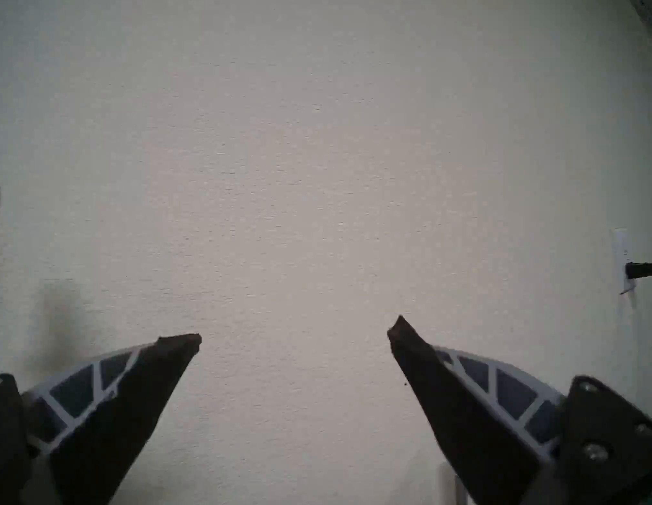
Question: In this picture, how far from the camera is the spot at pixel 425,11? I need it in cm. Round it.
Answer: ~43 cm

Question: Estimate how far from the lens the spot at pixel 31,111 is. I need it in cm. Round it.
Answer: ~25 cm

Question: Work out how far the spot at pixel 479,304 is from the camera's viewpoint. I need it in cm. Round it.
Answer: ~38 cm

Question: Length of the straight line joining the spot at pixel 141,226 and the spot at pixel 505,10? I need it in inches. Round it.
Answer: ~27 in

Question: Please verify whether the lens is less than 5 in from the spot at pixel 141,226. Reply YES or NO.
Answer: NO

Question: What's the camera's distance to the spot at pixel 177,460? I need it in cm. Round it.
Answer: ~25 cm

